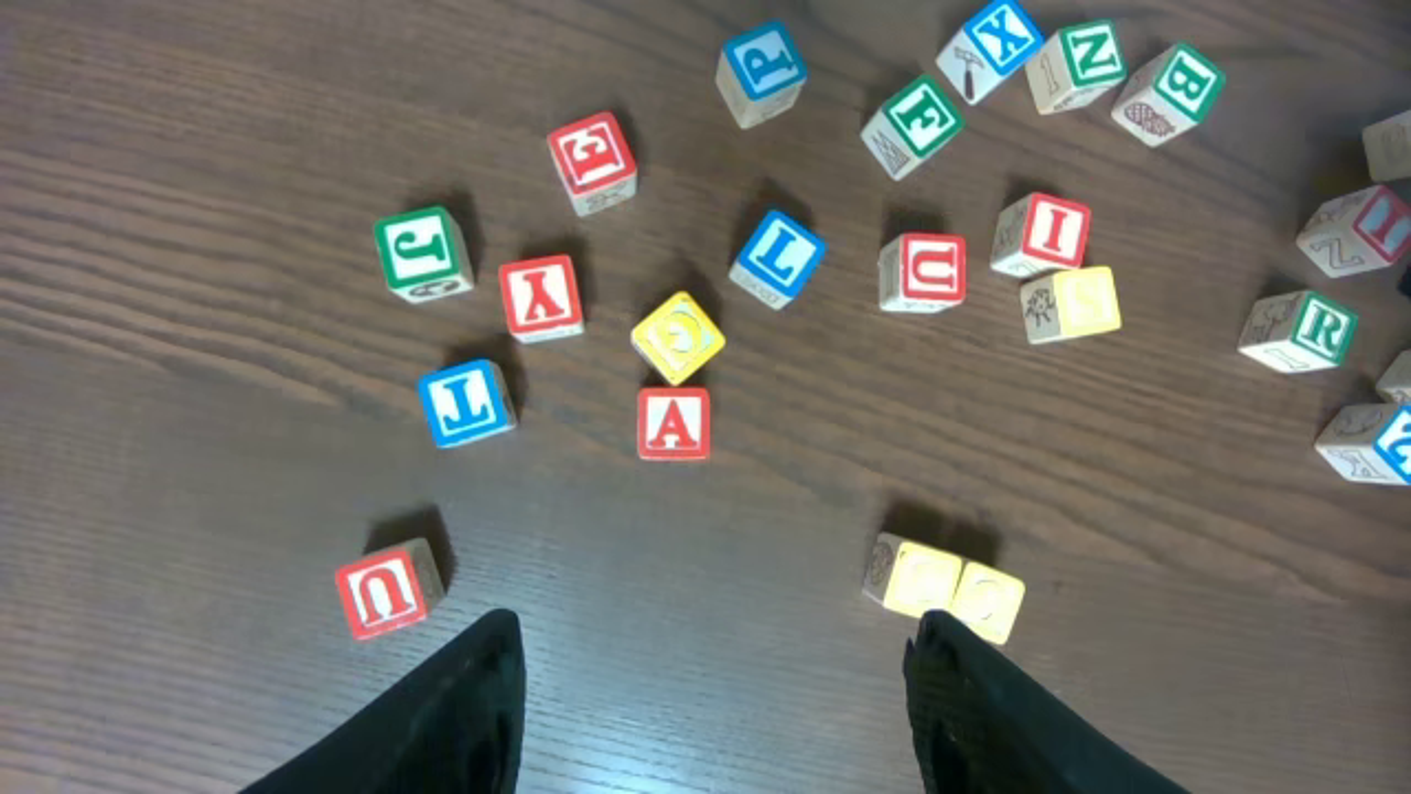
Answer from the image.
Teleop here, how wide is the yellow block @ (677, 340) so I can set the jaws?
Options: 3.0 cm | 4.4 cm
3.0 cm
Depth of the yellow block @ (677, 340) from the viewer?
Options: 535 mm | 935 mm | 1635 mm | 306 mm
306 mm
